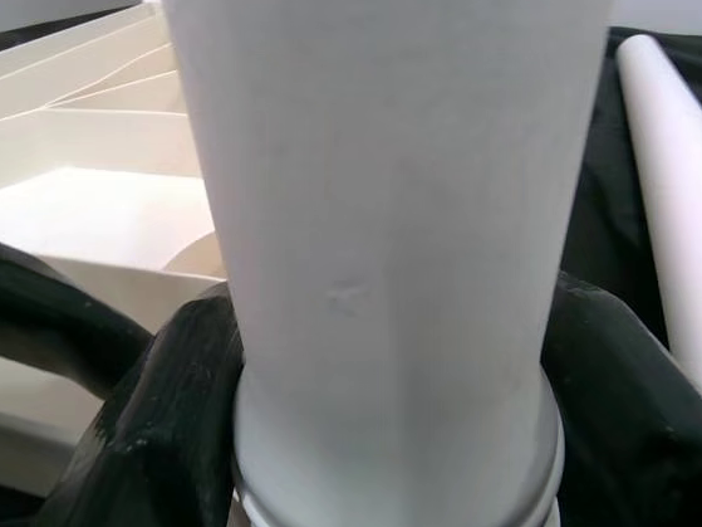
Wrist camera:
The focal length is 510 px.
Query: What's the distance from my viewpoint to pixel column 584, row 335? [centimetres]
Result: 6.2 centimetres
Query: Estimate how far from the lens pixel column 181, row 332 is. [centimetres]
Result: 6.8 centimetres
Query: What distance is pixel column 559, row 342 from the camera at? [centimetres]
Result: 6.3 centimetres
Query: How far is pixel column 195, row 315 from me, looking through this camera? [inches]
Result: 2.8 inches
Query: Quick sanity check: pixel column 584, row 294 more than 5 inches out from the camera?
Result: no
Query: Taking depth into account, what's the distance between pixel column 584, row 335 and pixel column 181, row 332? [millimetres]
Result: 51 millimetres
